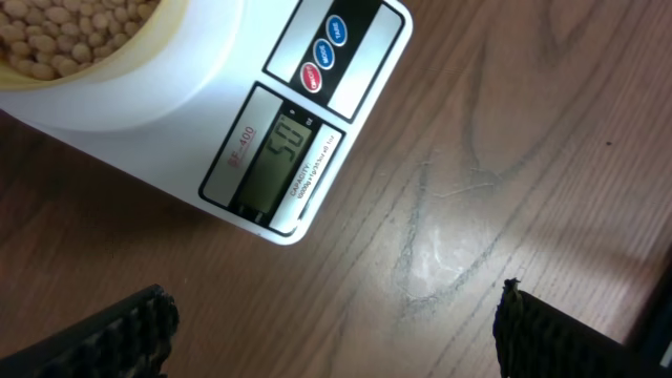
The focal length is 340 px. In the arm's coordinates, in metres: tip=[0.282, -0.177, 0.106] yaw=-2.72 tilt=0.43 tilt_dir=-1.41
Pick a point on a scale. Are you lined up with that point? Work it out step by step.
Scale: pixel (244, 152)
Where the gripper would land: (314, 236)
Offset right in the picture ≈ -0.038 m
Offset up in the picture ≈ 0.049 m
Picture right, in the arm's axes = (cos(yaw), sin(yaw)) = (cos(-2.72), sin(-2.72)) = (-0.912, -0.409)
Picture up, in the arm's axes = (-sin(yaw), cos(yaw)) = (0.409, -0.912)
Move = offset right × picture right + offset up × picture up = -0.038 × (-0.912, -0.409) + 0.049 × (0.409, -0.912) = (0.055, -0.029) m
Goal = tip + move = (0.282, -0.177) + (0.055, -0.029) = (0.337, -0.206) m
Distance to move = √(0.055² + (-0.029)²) = 0.062 m
Lined up (within 0.02 m)? 0.062 ≥ 0.02, so no
